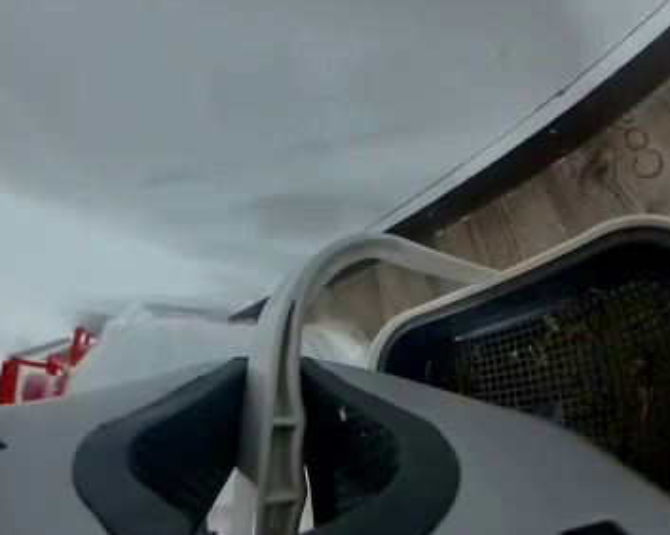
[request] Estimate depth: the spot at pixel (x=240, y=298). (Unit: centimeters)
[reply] 68.0
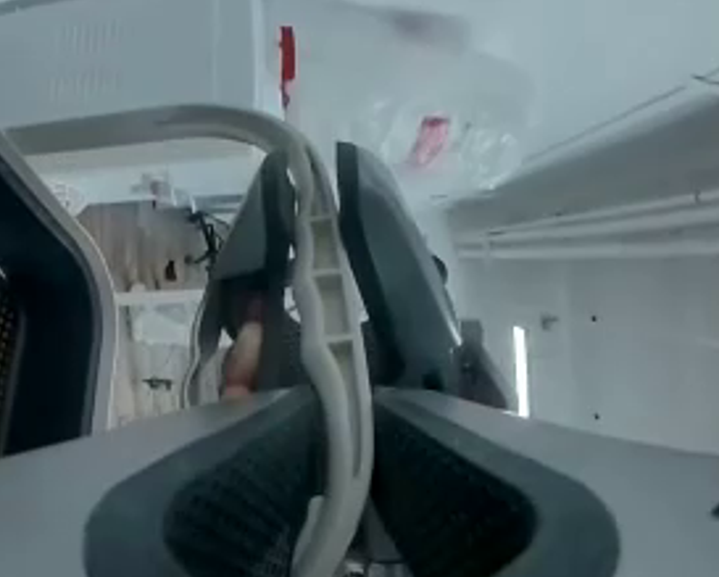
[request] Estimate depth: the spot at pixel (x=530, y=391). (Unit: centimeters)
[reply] 431.3
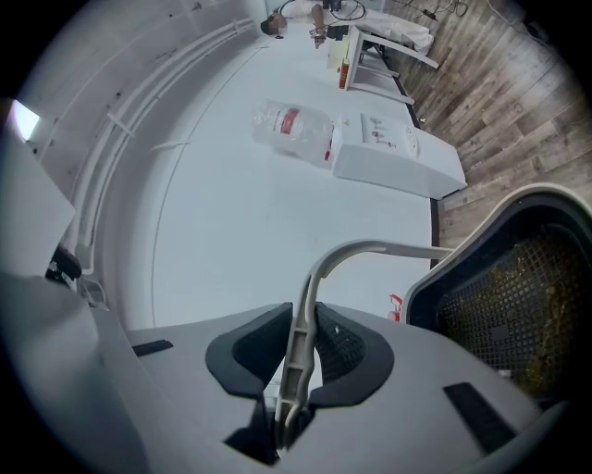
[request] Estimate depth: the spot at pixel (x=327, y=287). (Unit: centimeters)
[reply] 70.1
